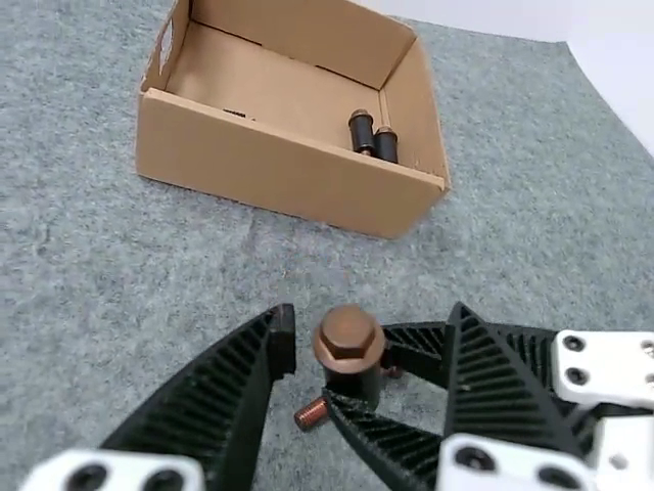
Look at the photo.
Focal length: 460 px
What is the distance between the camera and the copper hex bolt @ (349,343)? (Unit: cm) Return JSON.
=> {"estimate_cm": 12.9}
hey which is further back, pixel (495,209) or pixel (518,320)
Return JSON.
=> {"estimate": "pixel (495,209)"}
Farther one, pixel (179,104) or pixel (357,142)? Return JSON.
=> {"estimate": "pixel (357,142)"}
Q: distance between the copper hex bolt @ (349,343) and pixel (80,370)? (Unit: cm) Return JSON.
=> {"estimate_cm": 16.3}
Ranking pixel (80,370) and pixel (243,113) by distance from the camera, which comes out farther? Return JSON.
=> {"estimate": "pixel (243,113)"}
